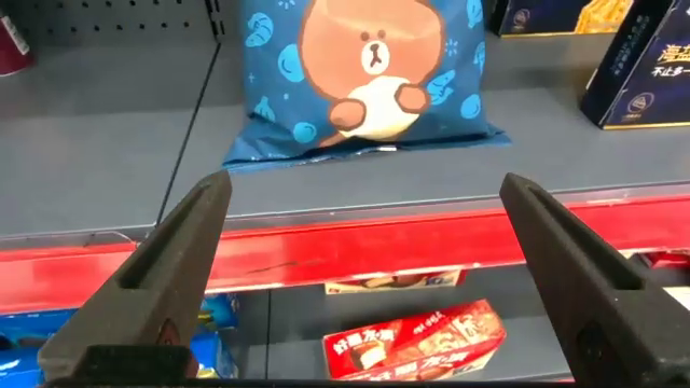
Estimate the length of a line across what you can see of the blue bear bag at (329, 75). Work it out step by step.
Actual size: about 15.9 cm
Edges: (245, 85), (484, 59)
Size in pixels = sqrt((484 - 245)^2 + (85 - 59)^2) = 240 px
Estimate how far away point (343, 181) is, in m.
0.238
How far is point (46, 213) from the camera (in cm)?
22.1
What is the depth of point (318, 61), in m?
0.206
